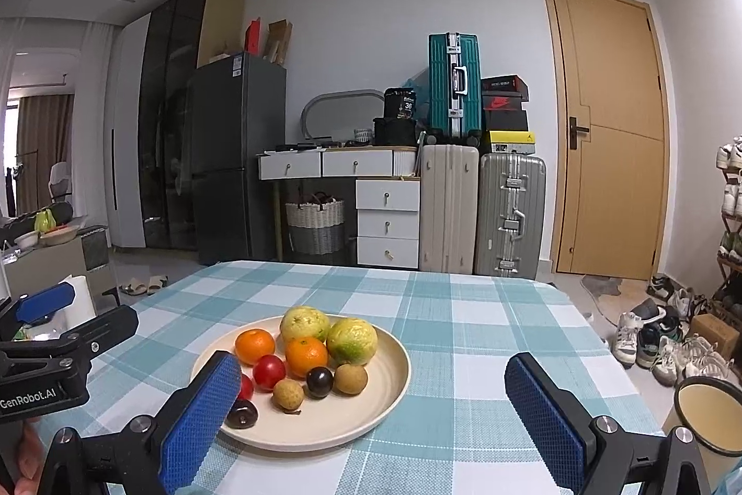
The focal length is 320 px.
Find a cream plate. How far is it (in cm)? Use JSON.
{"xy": [333, 421], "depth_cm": 23.2}
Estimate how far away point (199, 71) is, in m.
1.702
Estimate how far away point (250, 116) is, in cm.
176.3
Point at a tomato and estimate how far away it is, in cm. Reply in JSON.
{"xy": [269, 369], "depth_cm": 25.6}
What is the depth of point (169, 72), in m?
1.847
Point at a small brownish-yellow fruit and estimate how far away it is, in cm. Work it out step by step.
Position in the image: (351, 379)
Endpoints: (334, 377), (368, 381)
Apparent span = √((368 - 334)² + (381 - 377)²) = 34 px
Real span ≈ 2.8 cm
Depth = focal length · real span / apparent span = 320 · 2.8 / 34 = 26.4 cm
